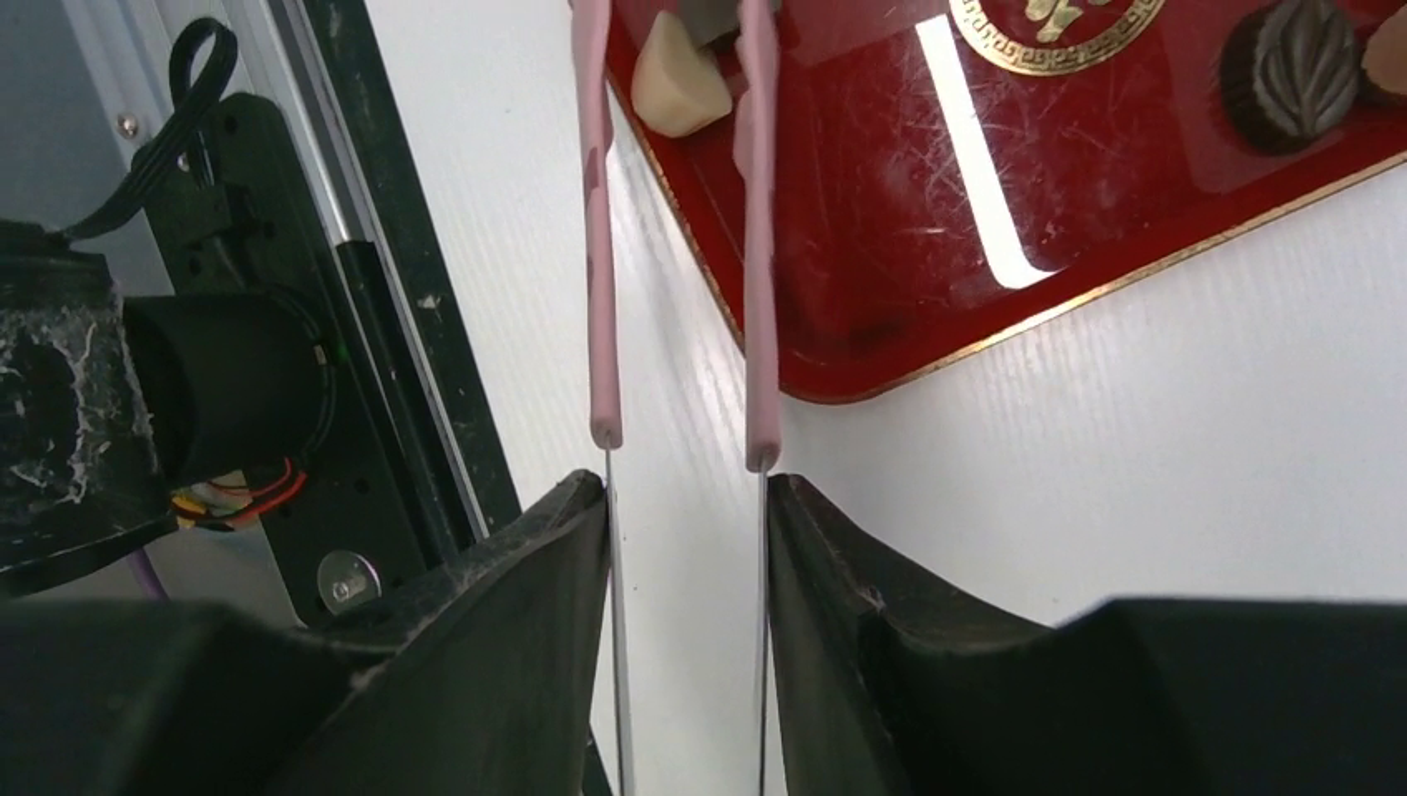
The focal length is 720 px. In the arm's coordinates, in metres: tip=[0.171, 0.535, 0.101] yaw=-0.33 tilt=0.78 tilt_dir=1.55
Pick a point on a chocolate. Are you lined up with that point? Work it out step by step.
Chocolate: pixel (1291, 45)
Where the gripper would land, going straight down: (764, 417)
Error right in the image ~ 0.126 m
Error up in the image ~ 0.098 m
Image right, in the arm's axes = (cos(yaw), sin(yaw)) = (cos(-0.33), sin(-0.33)) = (0.946, -0.324)
Image up, in the arm's axes = (-sin(yaw), cos(yaw)) = (0.324, 0.946)
Move = error right * image right + error up * image up = 0.126 * (0.946, -0.324) + 0.098 * (0.324, 0.946) = (0.151, 0.052) m
New position = tip + move = (0.171, 0.535) + (0.151, 0.052) = (0.322, 0.587) m
Length of the move = sqrt(0.151**2 + 0.052**2) = 0.160 m
Lined up (within 0.02 m)? 0.160 >= 0.02, so no
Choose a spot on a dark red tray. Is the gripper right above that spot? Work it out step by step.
Dark red tray: pixel (1012, 169)
Where the gripper would land, going straight down: (764, 417)
Error right in the image ~ 0.069 m
Error up in the image ~ 0.074 m
Image right, in the arm's axes = (cos(yaw), sin(yaw)) = (cos(-0.33), sin(-0.33)) = (0.946, -0.324)
Image up, in the arm's axes = (-sin(yaw), cos(yaw)) = (0.324, 0.946)
Move = error right * image right + error up * image up = 0.069 * (0.946, -0.324) + 0.074 * (0.324, 0.946) = (0.089, 0.048) m
New position = tip + move = (0.171, 0.535) + (0.089, 0.048) = (0.260, 0.583) m
Length of the move = sqrt(0.089**2 + 0.048**2) = 0.101 m
Lined up (within 0.02 m)? 0.101 >= 0.02, so no
